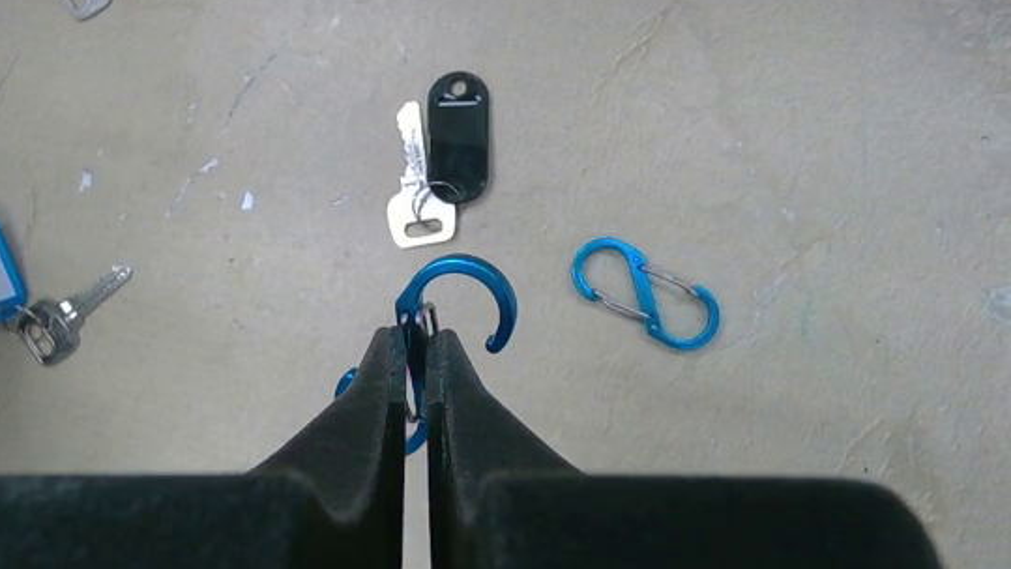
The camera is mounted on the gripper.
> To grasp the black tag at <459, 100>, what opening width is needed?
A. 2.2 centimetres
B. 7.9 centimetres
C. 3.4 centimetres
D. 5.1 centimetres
A
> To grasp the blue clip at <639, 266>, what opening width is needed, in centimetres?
1.9 centimetres
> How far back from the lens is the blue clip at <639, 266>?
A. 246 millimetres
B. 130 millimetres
A
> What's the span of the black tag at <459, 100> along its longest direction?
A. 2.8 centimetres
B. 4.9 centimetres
B
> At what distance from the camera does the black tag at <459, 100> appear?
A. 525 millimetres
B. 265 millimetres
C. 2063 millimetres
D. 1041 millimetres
B
